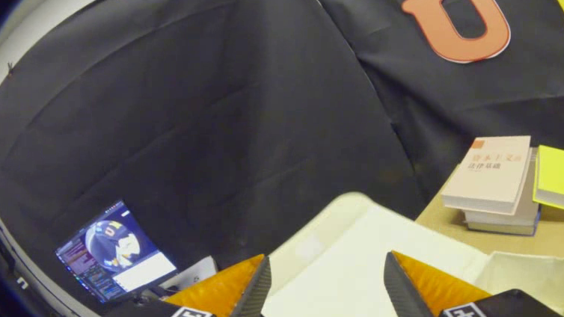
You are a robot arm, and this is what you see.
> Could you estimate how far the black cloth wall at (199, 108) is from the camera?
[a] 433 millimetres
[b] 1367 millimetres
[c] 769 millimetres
[c]
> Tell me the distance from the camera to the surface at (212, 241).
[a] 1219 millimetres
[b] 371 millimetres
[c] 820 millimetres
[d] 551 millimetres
[c]
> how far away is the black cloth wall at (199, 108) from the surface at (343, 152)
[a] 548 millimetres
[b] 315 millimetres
[a]
